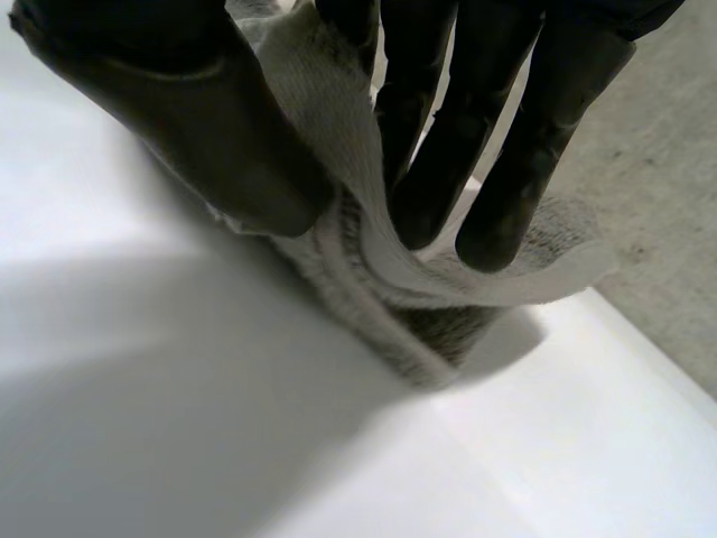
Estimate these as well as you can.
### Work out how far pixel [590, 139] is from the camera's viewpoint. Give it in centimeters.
61.0 centimeters

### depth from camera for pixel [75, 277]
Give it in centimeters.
12.3 centimeters

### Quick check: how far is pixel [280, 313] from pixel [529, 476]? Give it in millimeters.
117 millimeters

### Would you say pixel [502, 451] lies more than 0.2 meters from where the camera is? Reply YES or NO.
NO

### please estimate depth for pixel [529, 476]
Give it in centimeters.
17.2 centimeters

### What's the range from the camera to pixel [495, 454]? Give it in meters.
0.170 meters

